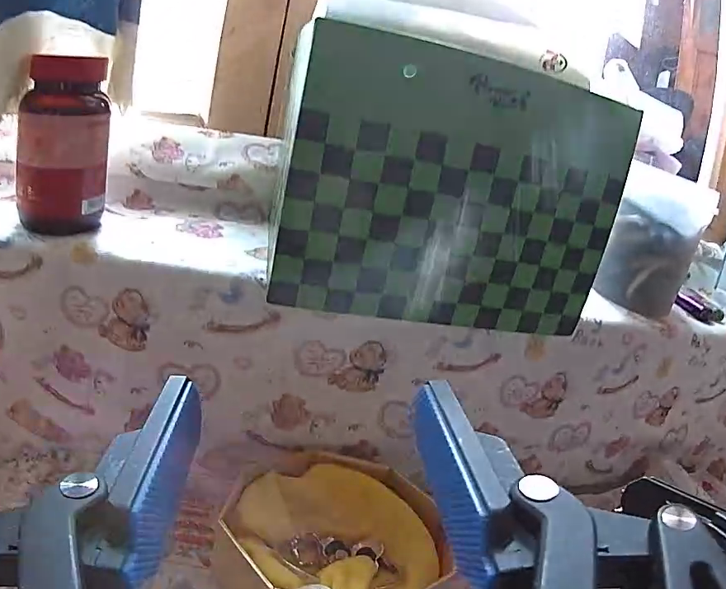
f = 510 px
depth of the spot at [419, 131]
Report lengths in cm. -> 21.1 cm
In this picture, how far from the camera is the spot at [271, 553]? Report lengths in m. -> 0.220 m
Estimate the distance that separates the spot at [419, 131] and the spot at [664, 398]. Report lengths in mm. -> 310 mm
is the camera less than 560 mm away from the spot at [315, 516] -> yes
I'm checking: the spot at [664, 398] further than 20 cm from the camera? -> yes
